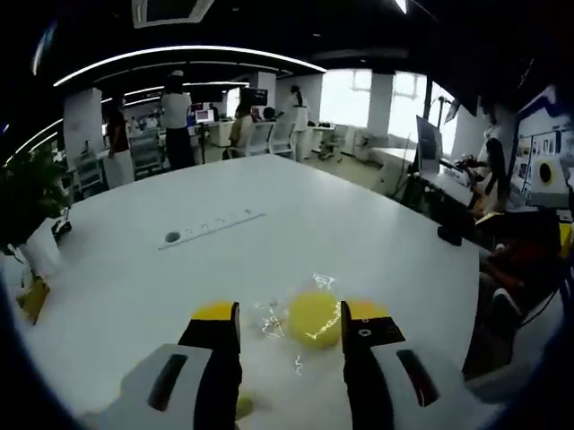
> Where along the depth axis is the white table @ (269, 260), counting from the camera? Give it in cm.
35.2 cm
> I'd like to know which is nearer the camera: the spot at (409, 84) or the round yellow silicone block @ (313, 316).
the round yellow silicone block @ (313, 316)
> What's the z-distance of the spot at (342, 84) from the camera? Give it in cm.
429.4 cm
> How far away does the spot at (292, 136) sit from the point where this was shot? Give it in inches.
120.4 in
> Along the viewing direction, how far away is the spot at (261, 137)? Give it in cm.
238.4 cm
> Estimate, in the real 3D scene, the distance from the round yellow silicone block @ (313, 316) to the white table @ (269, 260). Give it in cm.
16.1 cm
